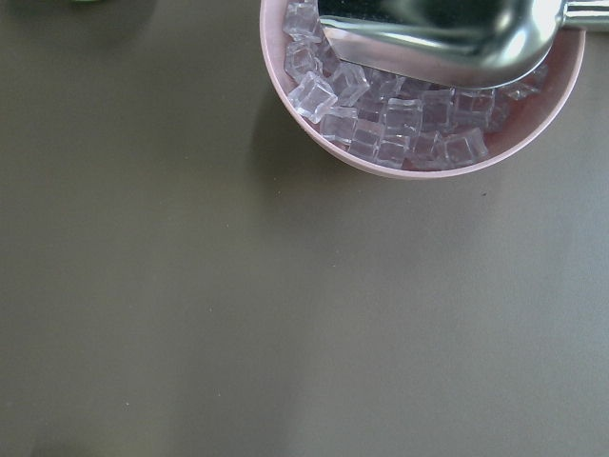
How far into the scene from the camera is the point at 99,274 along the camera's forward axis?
0.352 meters

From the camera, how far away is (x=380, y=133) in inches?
11.94

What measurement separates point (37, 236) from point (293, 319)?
0.717ft

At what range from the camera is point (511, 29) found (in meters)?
0.252

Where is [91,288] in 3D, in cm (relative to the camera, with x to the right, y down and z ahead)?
(-17.0, 4.9, 35.0)

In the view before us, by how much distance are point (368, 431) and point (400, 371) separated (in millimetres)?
50

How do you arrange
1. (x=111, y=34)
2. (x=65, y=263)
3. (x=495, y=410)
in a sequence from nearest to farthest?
1. (x=495, y=410)
2. (x=65, y=263)
3. (x=111, y=34)

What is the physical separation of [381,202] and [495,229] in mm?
92

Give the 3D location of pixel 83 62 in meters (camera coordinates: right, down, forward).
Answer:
(-0.190, -0.140, 0.374)

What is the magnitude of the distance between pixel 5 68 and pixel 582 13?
1.433 feet

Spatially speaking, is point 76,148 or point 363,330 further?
point 76,148

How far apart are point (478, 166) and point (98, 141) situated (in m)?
0.295

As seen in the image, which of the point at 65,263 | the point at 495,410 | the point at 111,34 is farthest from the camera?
the point at 111,34

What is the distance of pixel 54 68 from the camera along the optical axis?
374mm

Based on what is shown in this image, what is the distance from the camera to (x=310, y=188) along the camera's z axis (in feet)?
1.166

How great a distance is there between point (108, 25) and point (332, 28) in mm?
213

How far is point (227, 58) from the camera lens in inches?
14.62

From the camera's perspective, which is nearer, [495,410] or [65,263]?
[495,410]

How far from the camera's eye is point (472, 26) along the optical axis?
25.7cm

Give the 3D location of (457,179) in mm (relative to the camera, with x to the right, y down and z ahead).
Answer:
(122, -38, 353)

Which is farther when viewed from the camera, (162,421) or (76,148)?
(76,148)

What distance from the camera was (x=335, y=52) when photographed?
0.298m

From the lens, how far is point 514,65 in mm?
262
